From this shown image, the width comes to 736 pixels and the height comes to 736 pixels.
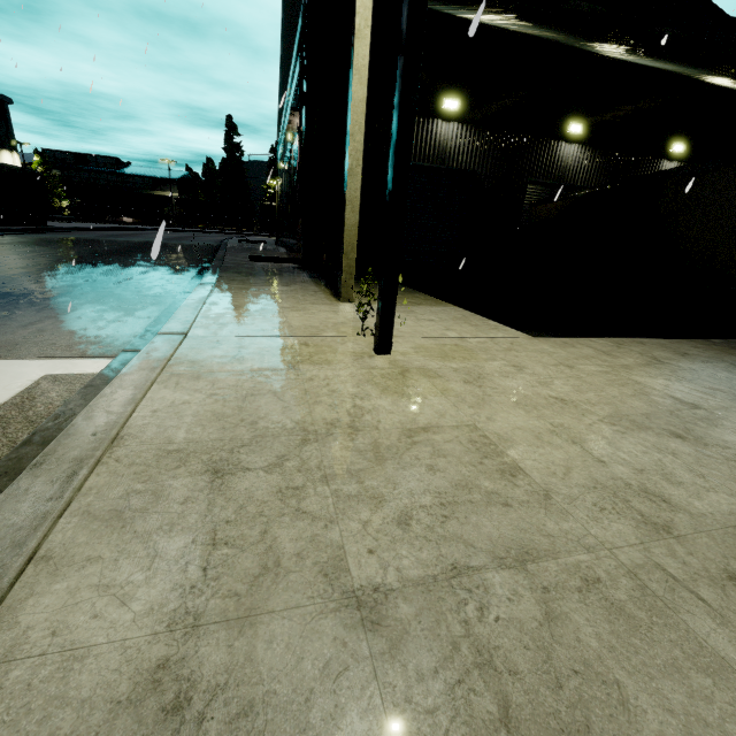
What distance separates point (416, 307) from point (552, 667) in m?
6.63

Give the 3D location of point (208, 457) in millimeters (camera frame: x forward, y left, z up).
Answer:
(2225, 963, -539)

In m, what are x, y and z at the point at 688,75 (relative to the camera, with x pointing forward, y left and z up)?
(12.18, -10.60, 9.69)

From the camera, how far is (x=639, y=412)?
338 centimetres

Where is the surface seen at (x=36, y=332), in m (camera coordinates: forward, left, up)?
(4.95, 4.46, 0.47)

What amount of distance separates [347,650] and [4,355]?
5035 mm

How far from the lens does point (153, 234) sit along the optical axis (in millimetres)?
34312

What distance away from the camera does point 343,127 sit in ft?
37.5

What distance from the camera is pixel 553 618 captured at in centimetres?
143

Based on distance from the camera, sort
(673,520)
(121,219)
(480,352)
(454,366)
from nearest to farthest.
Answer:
(673,520) < (454,366) < (480,352) < (121,219)

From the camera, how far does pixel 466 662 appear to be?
1.25 meters

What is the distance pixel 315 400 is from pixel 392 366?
4.04 feet

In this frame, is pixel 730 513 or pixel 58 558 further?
pixel 730 513

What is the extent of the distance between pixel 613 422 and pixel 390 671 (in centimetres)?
283

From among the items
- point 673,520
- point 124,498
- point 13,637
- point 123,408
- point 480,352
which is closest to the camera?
point 13,637

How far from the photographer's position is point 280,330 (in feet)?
16.5

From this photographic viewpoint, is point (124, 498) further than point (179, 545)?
Yes

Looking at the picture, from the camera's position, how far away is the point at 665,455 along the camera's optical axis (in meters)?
2.67

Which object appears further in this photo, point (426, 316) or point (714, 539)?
point (426, 316)

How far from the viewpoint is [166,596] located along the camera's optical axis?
4.56 feet

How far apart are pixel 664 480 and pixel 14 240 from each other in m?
24.5

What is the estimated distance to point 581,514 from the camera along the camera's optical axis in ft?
6.57

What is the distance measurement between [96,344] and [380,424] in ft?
13.5
